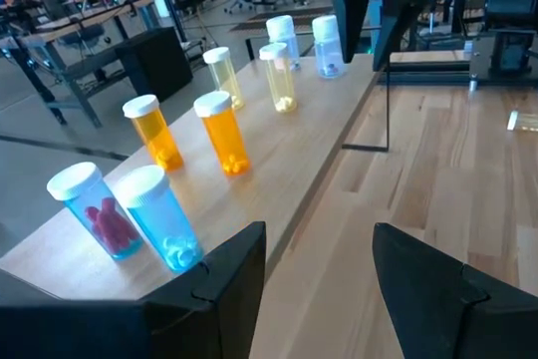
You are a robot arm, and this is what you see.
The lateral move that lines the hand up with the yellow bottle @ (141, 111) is 0.132 metres left.
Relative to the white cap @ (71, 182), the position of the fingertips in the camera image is lower.
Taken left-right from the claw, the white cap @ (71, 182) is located 0.139 metres left.
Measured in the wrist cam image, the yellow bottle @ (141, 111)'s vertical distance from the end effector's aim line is 0.022 metres up.
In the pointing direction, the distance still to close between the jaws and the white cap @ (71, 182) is 0.074 metres.
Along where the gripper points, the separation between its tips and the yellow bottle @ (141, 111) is 0.159 metres.
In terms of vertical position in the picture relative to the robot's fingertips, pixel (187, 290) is further down.
